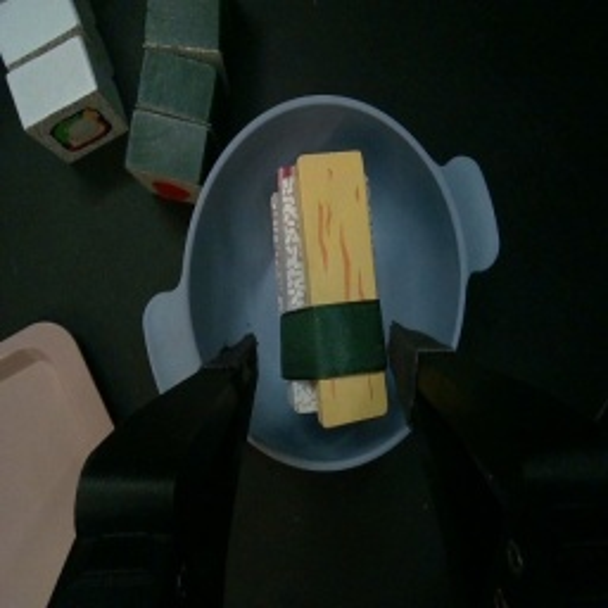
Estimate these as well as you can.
[INFO] the spot at (17, 165) camera depth: 7.9 inches
[INFO] the spot at (485, 350) distance from lens: 8.6 inches
[INFO] the spot at (400, 464) range from camera: 8.3 inches
